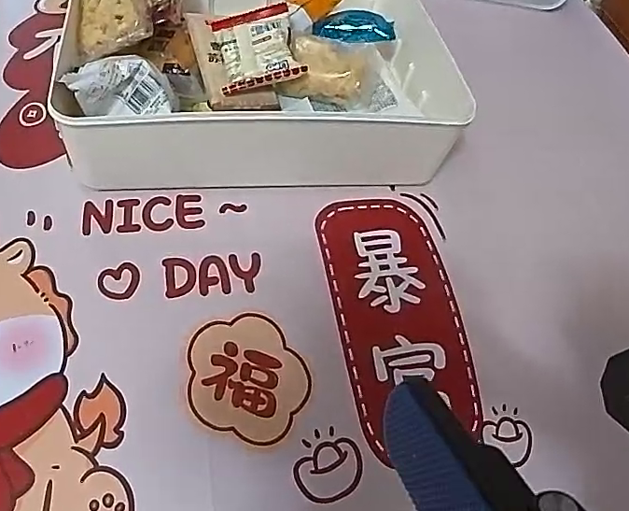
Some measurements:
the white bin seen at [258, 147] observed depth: 0.404 m.
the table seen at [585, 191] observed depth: 0.527 m.
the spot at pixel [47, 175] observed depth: 0.423 m.
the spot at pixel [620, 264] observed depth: 0.486 m.
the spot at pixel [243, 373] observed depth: 0.370 m.
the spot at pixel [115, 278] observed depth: 0.388 m.
